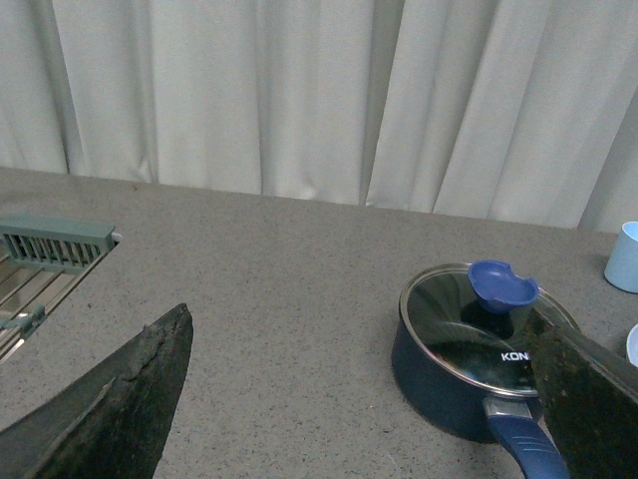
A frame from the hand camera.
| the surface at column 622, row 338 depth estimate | 19.7 inches |
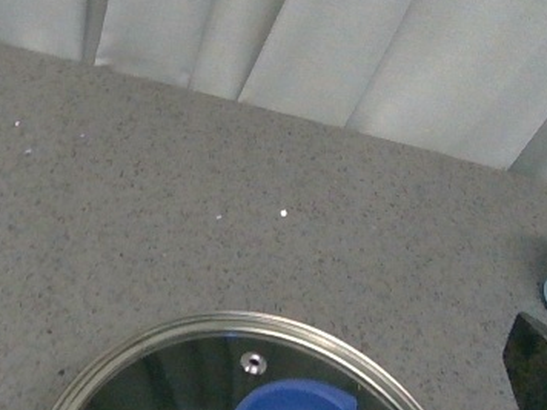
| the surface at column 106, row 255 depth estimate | 14.4 inches |
